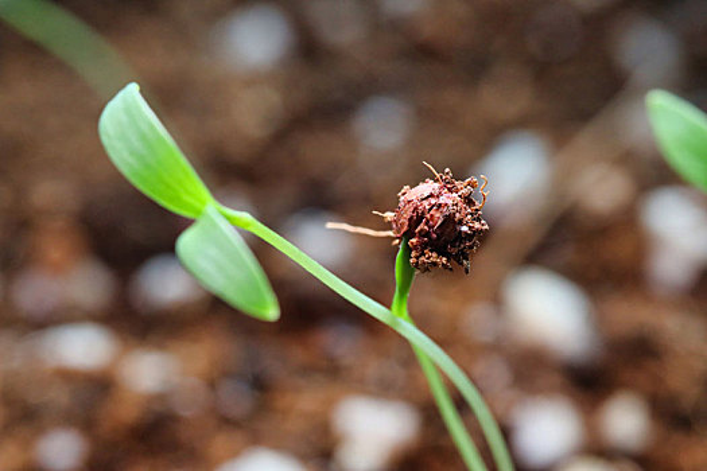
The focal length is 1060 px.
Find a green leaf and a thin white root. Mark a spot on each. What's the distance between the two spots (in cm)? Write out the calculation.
Green leaf: at (150, 155), depth ≈ 7.5 cm
Thin white root: at (358, 229), depth ≈ 8.2 cm
Difference across the image ≈ 1.6 cm
Depth difference = 8.2 - 7.5 = 0.7 cm
Total distance = √(difference across the image² + depth difference²) = √(1.6² + 0.7²) = 1.7 cm
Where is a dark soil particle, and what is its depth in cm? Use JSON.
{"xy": [439, 221], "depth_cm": 7.8}
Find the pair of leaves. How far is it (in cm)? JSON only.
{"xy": [185, 199], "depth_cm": 7.6}
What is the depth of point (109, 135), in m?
0.075
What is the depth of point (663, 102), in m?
0.086
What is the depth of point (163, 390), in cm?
11.7
